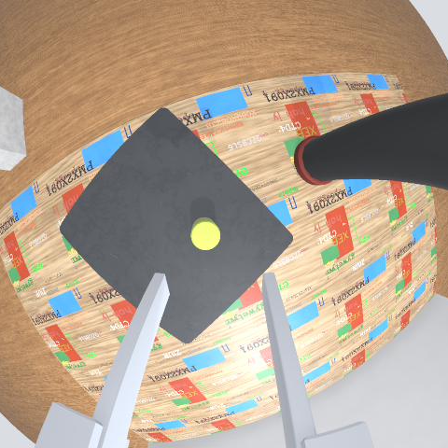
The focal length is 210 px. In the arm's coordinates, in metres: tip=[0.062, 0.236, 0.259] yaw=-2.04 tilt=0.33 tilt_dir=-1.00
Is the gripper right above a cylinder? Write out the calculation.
Cylinder: at (205, 233)
Going straight down, the gripper lands at: (203, 231)
Offset right in the image ≈ 0.004 m
Offset up in the image ≈ -0.003 m
Image right, in the arm's axes = (cos(yaw), sin(yaw)) = (cos(-2.04), sin(-2.04)) = (-0.452, -0.892)
Image up, in the arm's axes = (-sin(yaw), cos(yaw)) = (0.892, -0.452)
Move = offset right · image right + offset up · image up = 0.004 · (-0.452, -0.892) + (-0.003) · (0.892, -0.452) = (-0.004, -0.002) m
Goal = tip + move = (0.062, 0.236) + (-0.004, -0.002) = (0.058, 0.234) m
Distance to move = √((-0.004)² + (-0.002)²) = 0.004 m
Lined up (within 0.02 m)? 0.004 < 0.02, so yes
